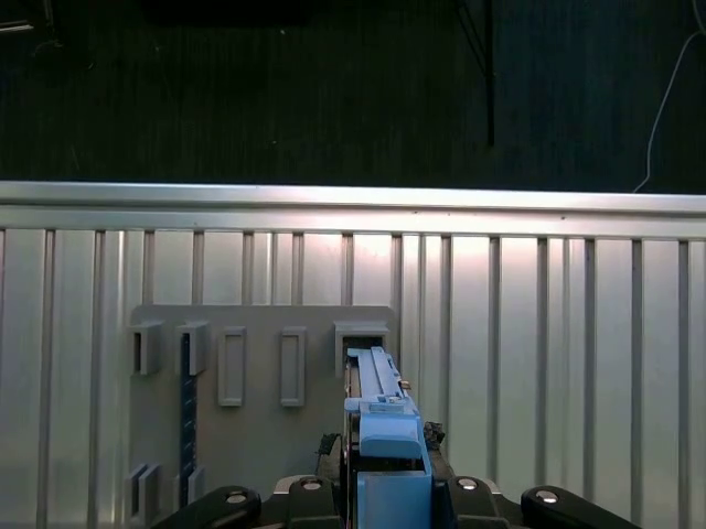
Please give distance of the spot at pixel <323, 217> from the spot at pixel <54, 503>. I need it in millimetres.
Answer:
About 309 mm.
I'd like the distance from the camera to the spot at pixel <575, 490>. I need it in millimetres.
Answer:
The camera is 351 mm from the spot at pixel <575, 490>.
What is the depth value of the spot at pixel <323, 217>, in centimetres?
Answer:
35.0 cm.
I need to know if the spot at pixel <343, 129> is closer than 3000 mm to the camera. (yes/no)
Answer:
yes
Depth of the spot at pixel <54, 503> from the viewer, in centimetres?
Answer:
34.0 cm.
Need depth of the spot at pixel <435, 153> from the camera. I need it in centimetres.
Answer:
116.9 cm, roughly.
